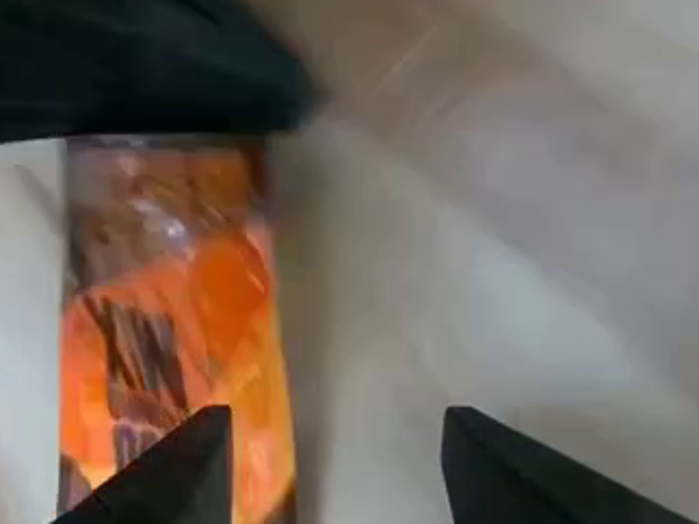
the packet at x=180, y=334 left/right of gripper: left
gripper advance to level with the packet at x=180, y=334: 0.040 m
